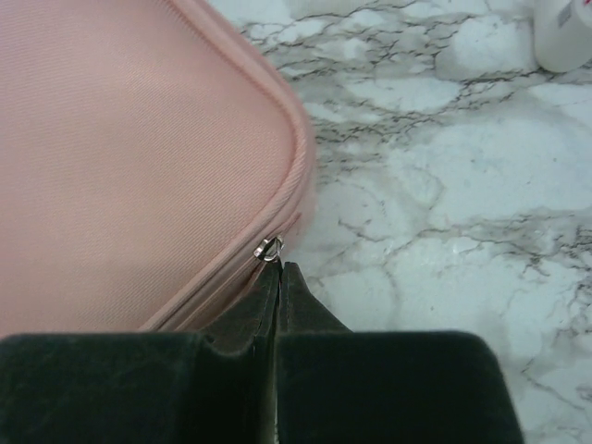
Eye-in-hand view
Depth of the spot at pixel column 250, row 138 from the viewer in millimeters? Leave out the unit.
121
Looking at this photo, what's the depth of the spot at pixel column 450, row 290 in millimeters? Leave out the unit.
219
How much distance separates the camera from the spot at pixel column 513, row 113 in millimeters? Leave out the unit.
238
